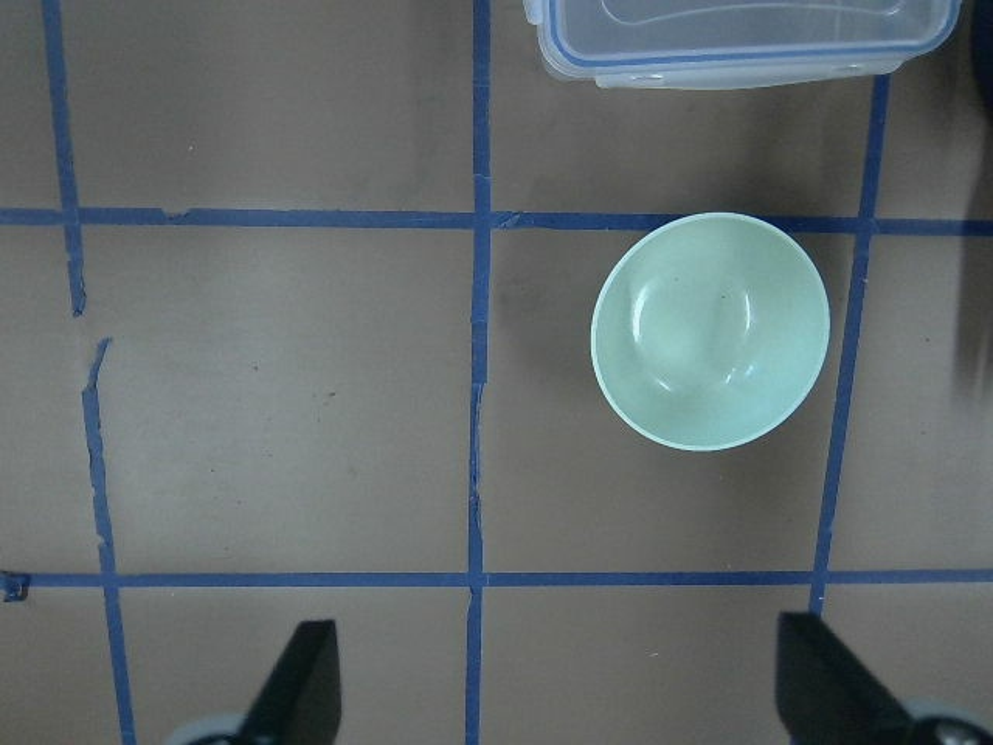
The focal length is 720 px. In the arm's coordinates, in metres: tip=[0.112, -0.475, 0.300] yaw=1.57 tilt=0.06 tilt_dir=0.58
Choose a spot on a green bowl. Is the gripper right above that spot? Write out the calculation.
Green bowl: at (711, 318)
Spot straight below the gripper: (503, 386)
Gap right in the picture: about 0.131 m
Gap up in the picture: about 0.041 m
Picture right, in the arm's axes = (cos(yaw), sin(yaw)) = (cos(1.57), sin(1.57)) = (0.001, 1.000)
Picture up, in the arm's axes = (-sin(yaw), cos(yaw)) = (-1.000, 0.001)
Move = gap right * picture right + gap up * picture up = 0.131 * (0.001, 1.000) + 0.041 * (-1.000, 0.001) = (-0.041, 0.131) m
Goal = tip + move = (0.112, -0.475) + (-0.041, 0.131) = (0.071, -0.344) m
Length of the move = sqrt((-0.041)^2 + 0.131^2) = 0.137 m
Lined up (within 0.02 m)? 0.137 >= 0.02, so no
